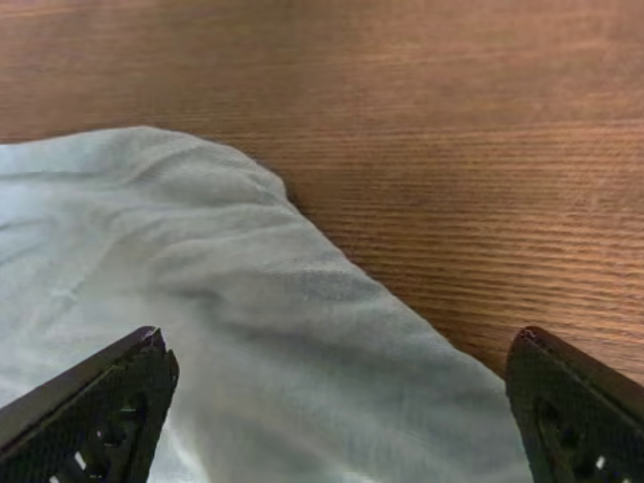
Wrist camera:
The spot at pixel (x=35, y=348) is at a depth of 184 millimeters.
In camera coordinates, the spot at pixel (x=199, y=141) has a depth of 175 millimeters.
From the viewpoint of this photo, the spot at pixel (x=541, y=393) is 79 millimeters away.
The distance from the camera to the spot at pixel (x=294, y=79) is 165 millimeters.
